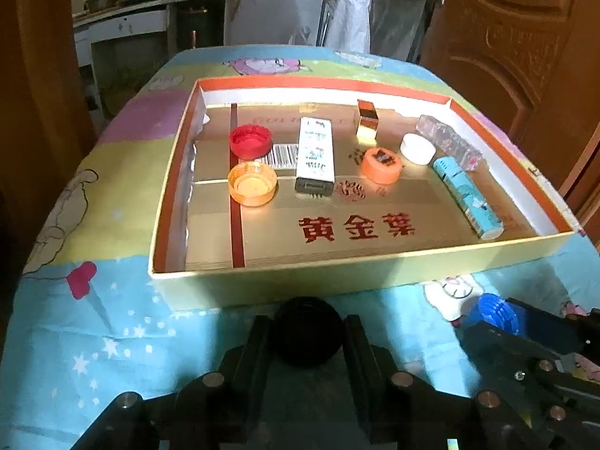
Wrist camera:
Operator: With the camera held level facing south, which way from centre lies the teal box @ (469,198), east or west?
Robot: west
Operator: Which way, right or left, is the wrong direction to pan the camera to centre the teal box @ (469,198)?
Robot: left
